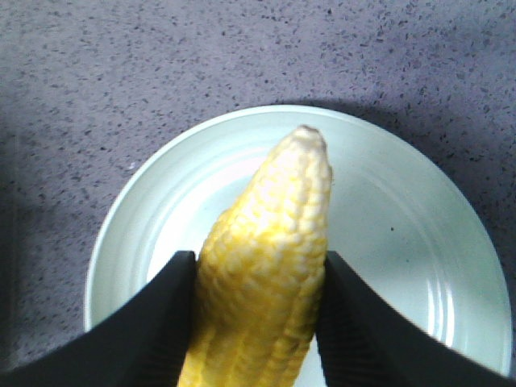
How far from the camera would you say the green plate at 407,230 is?
around 184 mm
Starting from the current fingertip position, how should the arm move in the gripper frame to reach the corn at 260,265?
left by 1 mm / up by 16 mm / back by 17 mm
Exercise: find the lateral displacement from the fingertips to the green plate at 407,230.
right by 67 mm
